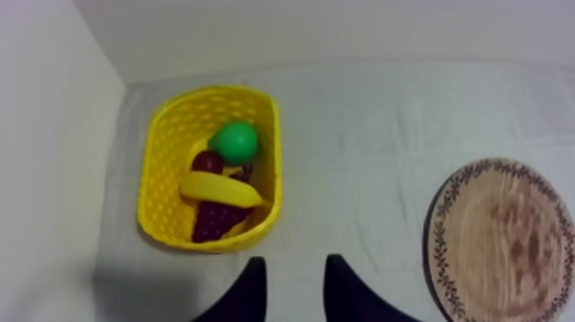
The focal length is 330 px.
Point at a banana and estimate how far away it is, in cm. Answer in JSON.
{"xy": [221, 189], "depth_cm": 44.8}
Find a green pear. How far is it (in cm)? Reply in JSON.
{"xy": [234, 142], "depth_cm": 48.9}
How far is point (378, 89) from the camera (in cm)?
59.2
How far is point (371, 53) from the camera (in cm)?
61.7
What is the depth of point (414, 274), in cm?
44.8
